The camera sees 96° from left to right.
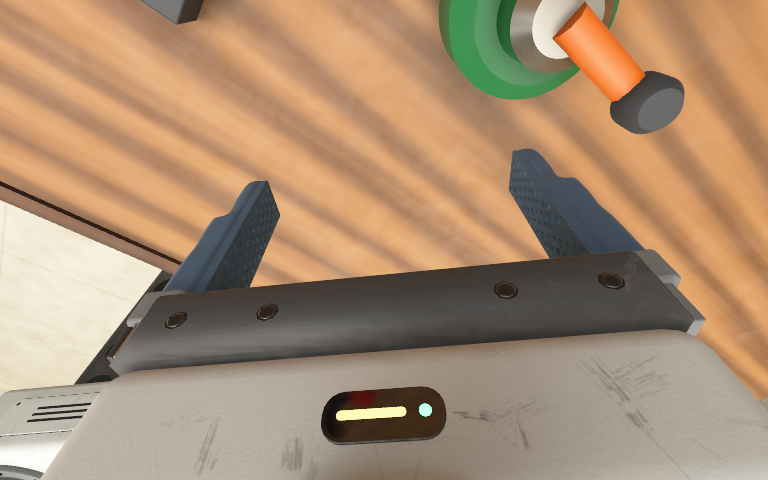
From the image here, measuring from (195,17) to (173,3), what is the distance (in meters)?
0.026

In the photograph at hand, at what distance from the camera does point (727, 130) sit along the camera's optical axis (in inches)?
11.34

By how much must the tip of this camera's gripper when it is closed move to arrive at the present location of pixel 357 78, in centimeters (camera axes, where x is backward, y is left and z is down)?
(-10.3, 2.3, -9.8)

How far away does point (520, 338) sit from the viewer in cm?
6.3

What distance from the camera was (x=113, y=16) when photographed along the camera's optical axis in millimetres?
241

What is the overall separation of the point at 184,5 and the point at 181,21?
11 mm

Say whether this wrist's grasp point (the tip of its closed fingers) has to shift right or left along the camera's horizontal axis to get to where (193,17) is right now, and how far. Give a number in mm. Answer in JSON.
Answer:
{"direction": "left", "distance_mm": 131}

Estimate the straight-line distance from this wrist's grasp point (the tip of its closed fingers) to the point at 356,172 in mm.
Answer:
156

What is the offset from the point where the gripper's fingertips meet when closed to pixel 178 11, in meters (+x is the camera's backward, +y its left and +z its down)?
(-0.053, 0.130, -0.116)

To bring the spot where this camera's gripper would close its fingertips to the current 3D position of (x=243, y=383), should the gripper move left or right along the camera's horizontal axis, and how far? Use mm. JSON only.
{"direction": "left", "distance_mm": 27}

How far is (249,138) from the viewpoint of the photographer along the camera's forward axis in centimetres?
29.3

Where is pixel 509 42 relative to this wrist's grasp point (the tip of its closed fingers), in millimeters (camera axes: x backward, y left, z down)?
(-14, -61, -75)

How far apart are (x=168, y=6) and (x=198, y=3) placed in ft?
0.077

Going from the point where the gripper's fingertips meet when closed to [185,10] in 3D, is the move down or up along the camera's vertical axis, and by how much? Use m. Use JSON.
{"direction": "up", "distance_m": 0.119}

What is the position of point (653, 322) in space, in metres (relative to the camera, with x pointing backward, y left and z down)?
(-0.061, -0.047, 0.014)

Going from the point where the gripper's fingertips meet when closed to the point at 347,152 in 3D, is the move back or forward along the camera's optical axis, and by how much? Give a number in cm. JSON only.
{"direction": "forward", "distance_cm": 13.9}

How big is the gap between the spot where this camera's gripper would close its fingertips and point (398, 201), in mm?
169

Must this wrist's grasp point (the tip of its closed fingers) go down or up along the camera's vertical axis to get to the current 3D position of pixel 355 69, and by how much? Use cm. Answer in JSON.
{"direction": "up", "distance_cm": 10.3}

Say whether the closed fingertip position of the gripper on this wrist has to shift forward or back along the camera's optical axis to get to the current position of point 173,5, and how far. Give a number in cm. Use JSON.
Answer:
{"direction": "forward", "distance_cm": 5.1}

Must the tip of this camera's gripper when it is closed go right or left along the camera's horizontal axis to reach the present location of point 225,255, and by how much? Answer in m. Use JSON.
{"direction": "left", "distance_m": 0.056}
